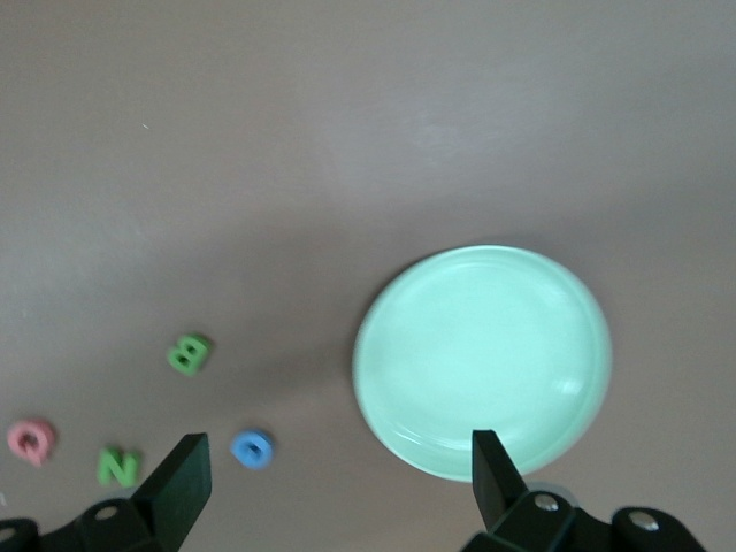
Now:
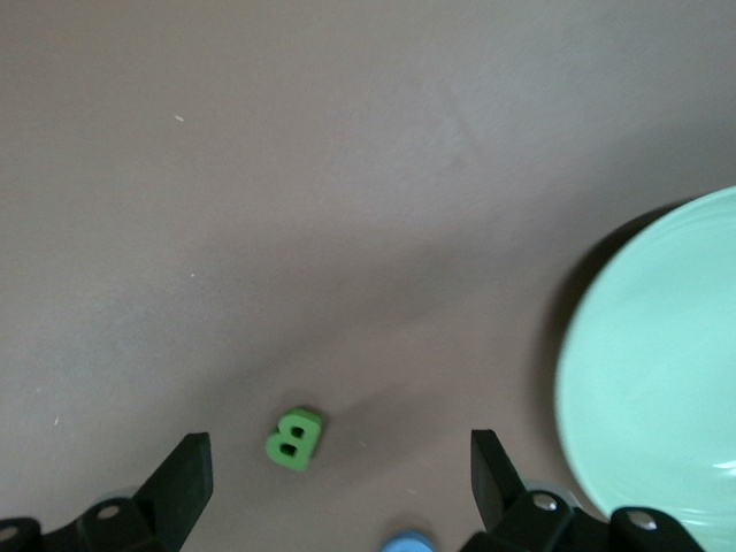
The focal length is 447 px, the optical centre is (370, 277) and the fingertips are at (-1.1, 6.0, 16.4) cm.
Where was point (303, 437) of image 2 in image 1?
[195, 354]
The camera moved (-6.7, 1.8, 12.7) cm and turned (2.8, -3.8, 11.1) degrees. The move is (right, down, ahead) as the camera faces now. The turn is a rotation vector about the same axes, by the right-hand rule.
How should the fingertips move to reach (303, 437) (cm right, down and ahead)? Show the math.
Match in image 1: (195, 354)
Lens distortion: small
Corrected for the turn = (195, 354) rotated by (-2.8, 3.8, -11.1) degrees = (246, 404)
Disparity in x = 246 − 303 = -57 px
Pixels from centre = 246 − 370 = -124 px
Depth = (focal length × move right − pixels from centre × move ahead) / disparity = (447 × (-6.7) − (-124) × 12.7) / (-57) = (-2994.9 − (-1574.8)) / (-57) = -1420.1 / (-57) = 24.9 cm
Right of the camera = (x − centre x) × depth / focal length = (303 − 370) × 24.9 / 447 = -3.7 cm
Down from the camera = (y − centre y) × depth / focal length = (437 − 277) × 24.9 / 447 = 8.9 cm
Offset = (right, down, depth) − fingertips = (-3.7, 8.9, 24.9) − (-1.1, 6.0, 16.4) = (-2.6, 2.9, 8.5) cm
If I closed now, would that point be between the fingertips? no
